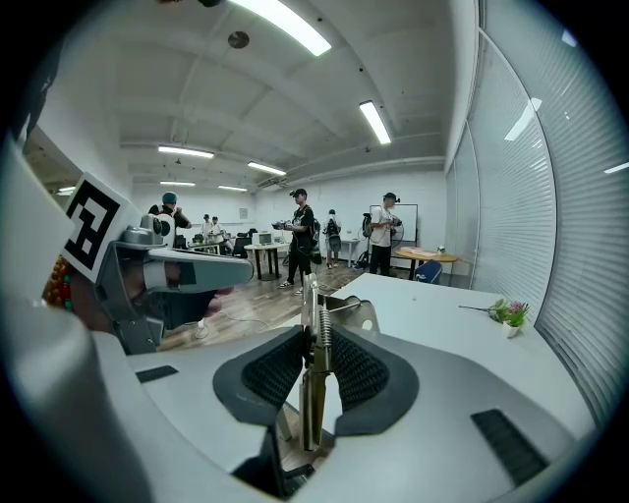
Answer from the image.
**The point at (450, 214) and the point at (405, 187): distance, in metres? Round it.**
1.4 m

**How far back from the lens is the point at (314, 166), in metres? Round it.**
4.8 m

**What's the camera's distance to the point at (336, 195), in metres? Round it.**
4.6 m

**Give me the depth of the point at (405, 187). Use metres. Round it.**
3.3 m

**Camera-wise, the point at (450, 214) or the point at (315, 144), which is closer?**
The point at (450, 214)

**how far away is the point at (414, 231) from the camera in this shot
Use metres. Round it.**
3.1 m

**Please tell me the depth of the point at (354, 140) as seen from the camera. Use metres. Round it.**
3.6 m

